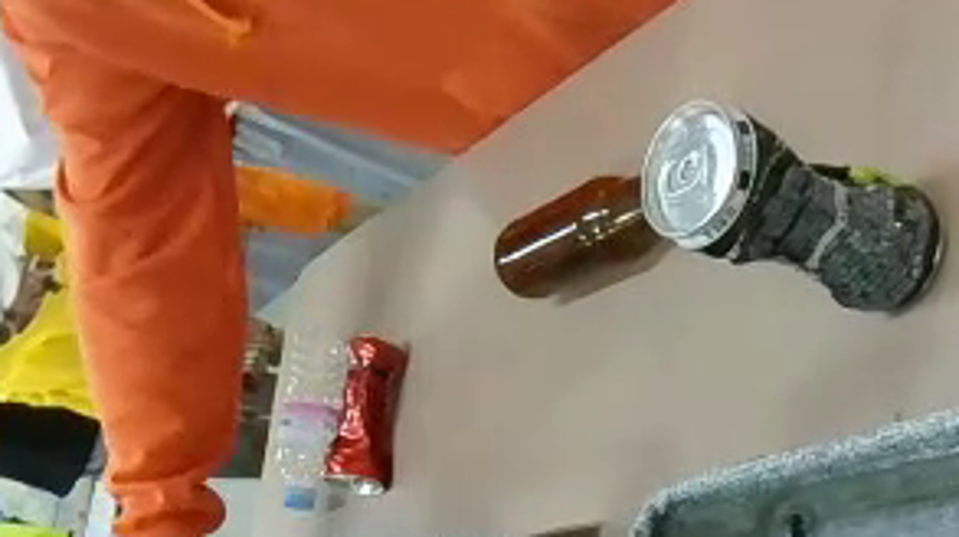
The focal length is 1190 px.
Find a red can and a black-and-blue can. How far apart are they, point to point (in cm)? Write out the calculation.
Red can: at (364, 417), depth ≈ 96.2 cm
Black-and-blue can: at (777, 204), depth ≈ 44.4 cm
Offset across the image ≈ 24.2 cm
Depth offset = 96.2 - 44.4 = 51.8 cm
Distance = √(offset across the image² + depth offset²) = √(24.2² + 51.8²) = 57.2 cm
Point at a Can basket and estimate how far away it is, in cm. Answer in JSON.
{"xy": [954, 456], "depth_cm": 38.4}
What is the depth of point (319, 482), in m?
1.10
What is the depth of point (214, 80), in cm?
83.9
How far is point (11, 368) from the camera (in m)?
2.52
